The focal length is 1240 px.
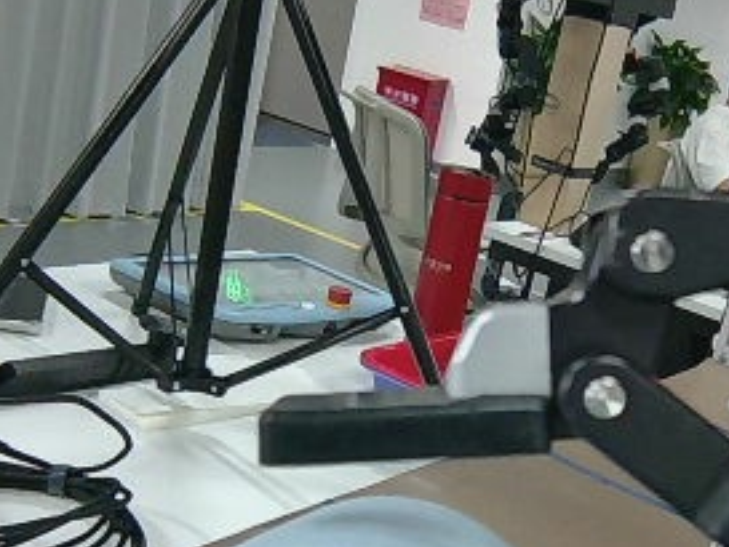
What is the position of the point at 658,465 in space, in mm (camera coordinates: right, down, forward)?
(37, 25, 154)

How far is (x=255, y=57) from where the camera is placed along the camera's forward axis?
107.0 cm

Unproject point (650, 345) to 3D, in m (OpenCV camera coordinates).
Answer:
(0.037, 0.009, 0.160)

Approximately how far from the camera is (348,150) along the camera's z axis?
3.413 feet

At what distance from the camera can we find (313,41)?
1.040 m

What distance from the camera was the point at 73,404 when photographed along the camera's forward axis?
1.139m

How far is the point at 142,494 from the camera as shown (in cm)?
99.3

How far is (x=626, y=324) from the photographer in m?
0.159

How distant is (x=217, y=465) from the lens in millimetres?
1073

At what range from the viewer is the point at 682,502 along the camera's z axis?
0.506 ft

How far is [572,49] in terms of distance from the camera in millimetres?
2197

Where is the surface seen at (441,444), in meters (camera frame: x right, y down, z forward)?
(0.010, 0.022, 0.159)
